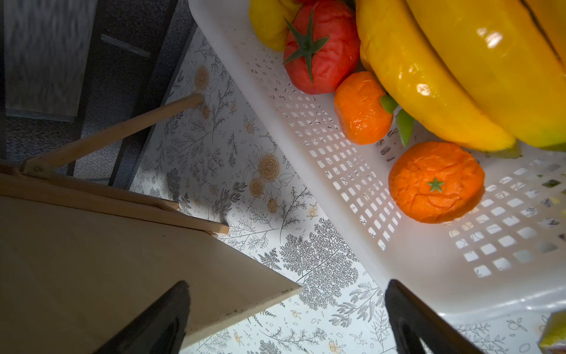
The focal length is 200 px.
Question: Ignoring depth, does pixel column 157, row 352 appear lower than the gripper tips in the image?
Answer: Yes.

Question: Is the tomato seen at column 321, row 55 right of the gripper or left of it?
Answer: Hmm, right.

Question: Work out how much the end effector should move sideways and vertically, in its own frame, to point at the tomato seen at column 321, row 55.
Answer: It's 2.9 cm right and 10.0 cm up in the gripper's frame.

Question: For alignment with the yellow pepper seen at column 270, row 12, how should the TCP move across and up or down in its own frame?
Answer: Move 1.7 cm left and 13.4 cm up.

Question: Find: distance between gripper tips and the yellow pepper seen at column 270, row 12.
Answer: Estimated at 21.4 cm.

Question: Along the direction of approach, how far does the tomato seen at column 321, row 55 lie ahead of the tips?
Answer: The tomato seen at column 321, row 55: 13.5 cm.

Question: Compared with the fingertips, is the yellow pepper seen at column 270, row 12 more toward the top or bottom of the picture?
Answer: The yellow pepper seen at column 270, row 12 is nearer the top of the picture than the fingertips.

